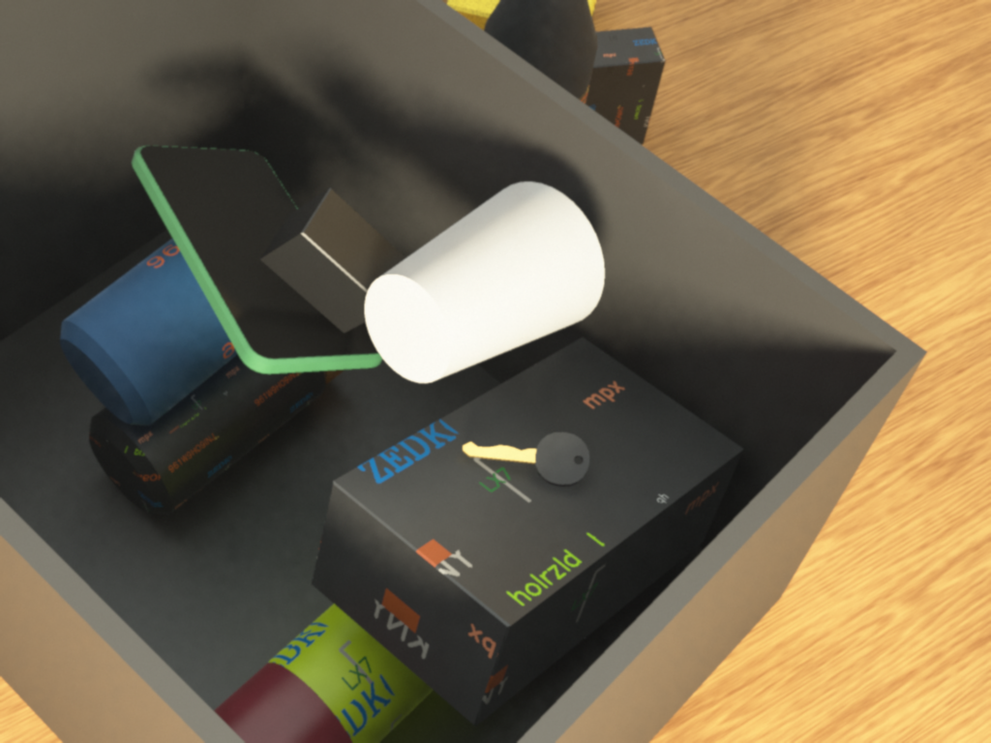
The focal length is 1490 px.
Operator: width of the cup? (Unit: inches)
Robot: Around 2.2 inches.
Operator: How long is the cup, measured along its longest visible side? (Unit: inches)
Robot: Around 4.1 inches.
